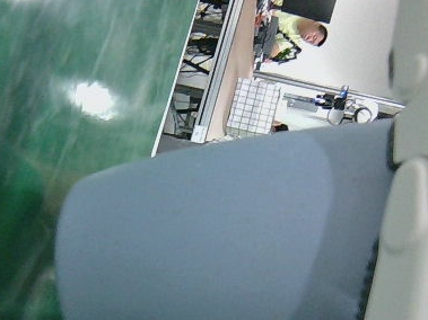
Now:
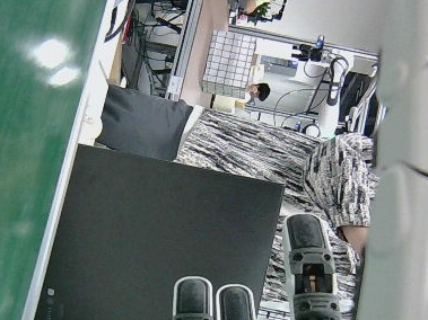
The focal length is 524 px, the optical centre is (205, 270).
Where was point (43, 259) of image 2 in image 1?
out of view
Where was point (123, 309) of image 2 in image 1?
out of view
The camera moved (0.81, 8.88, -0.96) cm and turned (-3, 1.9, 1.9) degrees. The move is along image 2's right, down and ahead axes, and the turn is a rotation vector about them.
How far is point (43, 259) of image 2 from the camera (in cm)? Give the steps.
Same point in image 1: out of view, so can't triangulate
Depth ≈ 26.9 cm
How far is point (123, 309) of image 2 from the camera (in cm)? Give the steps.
Same point in image 1: out of view, so can't triangulate
Depth ≈ 60.6 cm
